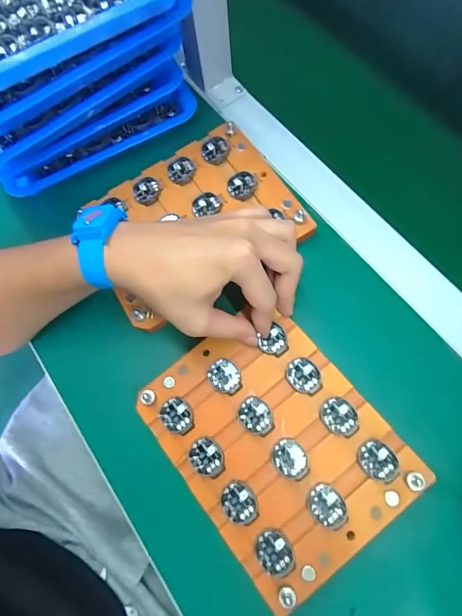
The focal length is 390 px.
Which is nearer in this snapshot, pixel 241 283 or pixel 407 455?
pixel 241 283

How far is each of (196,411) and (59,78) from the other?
296 millimetres

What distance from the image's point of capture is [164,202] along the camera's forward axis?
381 mm

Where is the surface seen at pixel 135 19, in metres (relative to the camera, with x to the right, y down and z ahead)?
(-0.074, -0.221, 0.288)

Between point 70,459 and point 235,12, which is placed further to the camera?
point 235,12

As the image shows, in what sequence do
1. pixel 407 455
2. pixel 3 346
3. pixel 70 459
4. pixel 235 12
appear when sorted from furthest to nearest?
pixel 235 12, pixel 70 459, pixel 3 346, pixel 407 455

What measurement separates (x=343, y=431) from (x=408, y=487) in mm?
56

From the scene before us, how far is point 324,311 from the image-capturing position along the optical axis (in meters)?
0.369

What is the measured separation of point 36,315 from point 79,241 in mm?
86

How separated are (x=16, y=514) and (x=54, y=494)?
0.138 feet

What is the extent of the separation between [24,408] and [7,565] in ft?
0.765

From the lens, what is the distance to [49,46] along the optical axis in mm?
275

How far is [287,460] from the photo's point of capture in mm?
302

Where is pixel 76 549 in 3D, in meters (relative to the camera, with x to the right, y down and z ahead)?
(-0.154, 0.240, 0.386)

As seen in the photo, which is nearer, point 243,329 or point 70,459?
point 243,329

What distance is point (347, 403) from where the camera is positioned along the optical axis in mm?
310

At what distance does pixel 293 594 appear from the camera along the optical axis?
273 millimetres

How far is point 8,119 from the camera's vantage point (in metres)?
0.312

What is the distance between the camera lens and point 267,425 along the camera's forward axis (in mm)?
310

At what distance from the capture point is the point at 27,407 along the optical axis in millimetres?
473

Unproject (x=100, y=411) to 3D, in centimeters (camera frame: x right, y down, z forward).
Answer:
(-13.7, 10.8, 40.3)

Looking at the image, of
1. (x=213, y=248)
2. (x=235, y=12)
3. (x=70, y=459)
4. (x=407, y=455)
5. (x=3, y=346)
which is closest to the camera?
(x=213, y=248)

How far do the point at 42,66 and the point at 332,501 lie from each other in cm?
39.2
